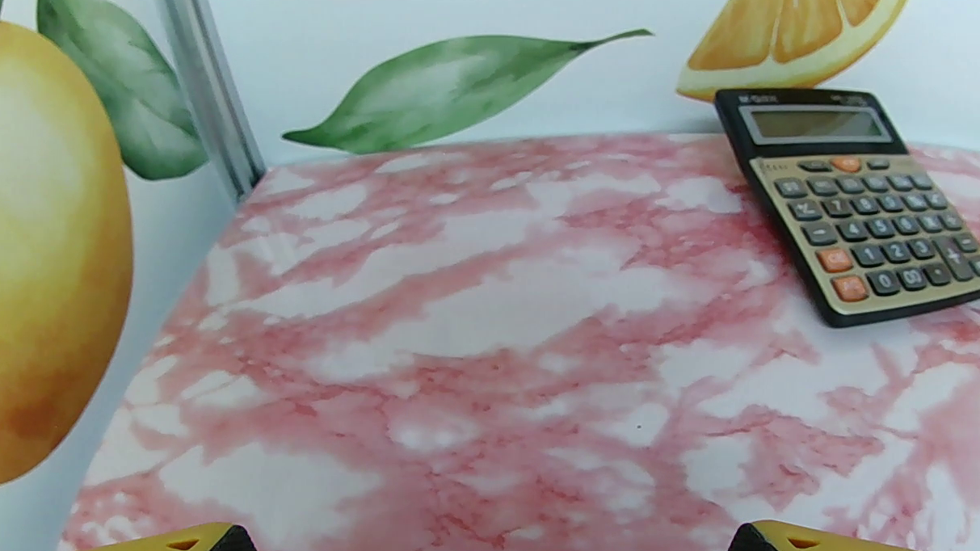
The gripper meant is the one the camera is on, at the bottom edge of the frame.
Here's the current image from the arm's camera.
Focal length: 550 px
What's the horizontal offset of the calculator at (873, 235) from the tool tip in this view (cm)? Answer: Roughly 21.9 centimeters right.
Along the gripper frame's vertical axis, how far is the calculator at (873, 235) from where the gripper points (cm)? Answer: Looks like 0.4 centimeters up.
